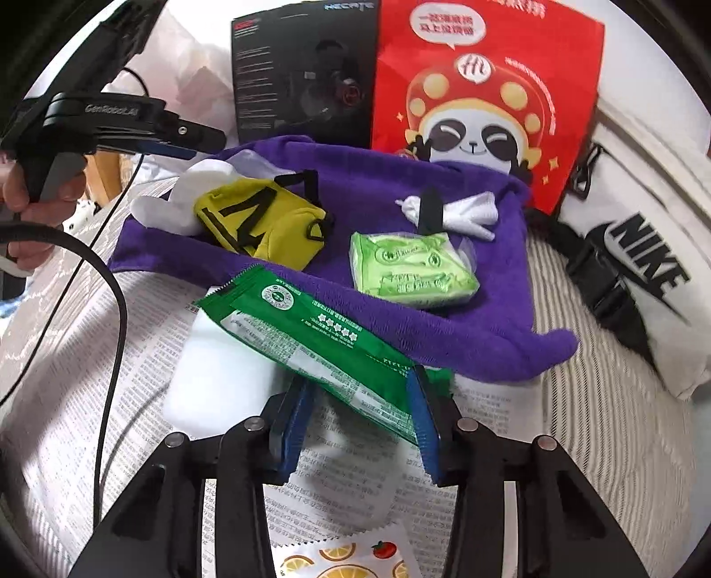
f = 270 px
How far into the scene is the black strap at <429, 212>, counting from the camera? Tell me briefly.
Depth: 21cm.
how far between the spot at <456, 476> and the black strap at <429, 212>
Answer in a sentence.
The distance is about 20cm.
Are the camera and the pale green tissue pack at <413, 271> separated by more than 30cm? (Y/N)
N.
From the green wet-wipe packet at <311, 338>, how far is the printed newspaper at <347, 489>? Tell me briefly.
Looks like 7cm.
is the spot at <595, 330> nearer to camera compared to the green wet-wipe packet at <311, 338>
(Y/N)
N.
How far off is the spot at <343, 487> from whoever took this picture? Tell me briefly.
Roughly 11cm.
Give me the depth of the spot at <323, 350>. Tell me briefly.
About 12cm.
How much distance separates the camera from the printed newspaper at <347, 489>? Tell me briefly.
Depth: 11cm.
